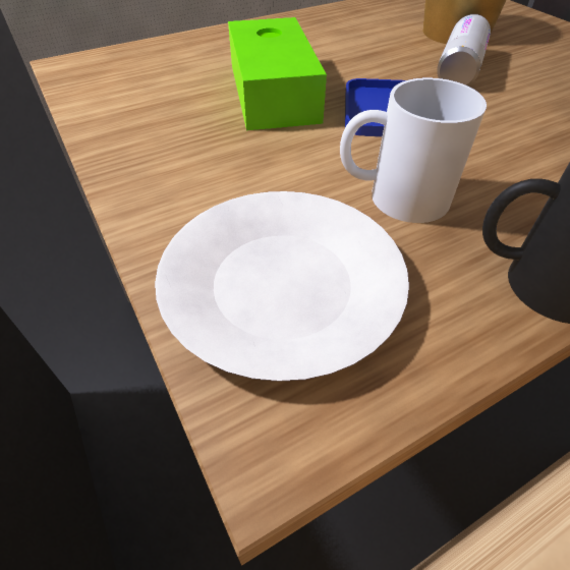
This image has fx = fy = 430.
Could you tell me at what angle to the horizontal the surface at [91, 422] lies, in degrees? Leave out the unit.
0
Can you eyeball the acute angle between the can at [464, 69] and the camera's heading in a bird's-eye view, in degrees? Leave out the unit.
23
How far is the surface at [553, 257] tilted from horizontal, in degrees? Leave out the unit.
90
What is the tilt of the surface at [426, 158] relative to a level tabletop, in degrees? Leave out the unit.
90
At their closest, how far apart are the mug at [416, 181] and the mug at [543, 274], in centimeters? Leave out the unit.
5.7
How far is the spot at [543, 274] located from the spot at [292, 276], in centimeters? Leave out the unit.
18.7
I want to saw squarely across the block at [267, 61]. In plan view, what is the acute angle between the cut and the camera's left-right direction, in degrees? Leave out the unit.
10
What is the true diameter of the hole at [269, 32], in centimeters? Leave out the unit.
3.3
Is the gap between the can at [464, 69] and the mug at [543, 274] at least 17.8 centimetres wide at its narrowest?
yes
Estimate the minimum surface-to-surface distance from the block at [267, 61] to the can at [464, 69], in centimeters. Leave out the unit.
17.0
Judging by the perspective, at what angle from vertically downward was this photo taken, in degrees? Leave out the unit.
41
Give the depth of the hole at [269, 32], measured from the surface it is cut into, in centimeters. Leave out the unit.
0.5
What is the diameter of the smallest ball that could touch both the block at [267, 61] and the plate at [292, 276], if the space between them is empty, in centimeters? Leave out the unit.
14.8
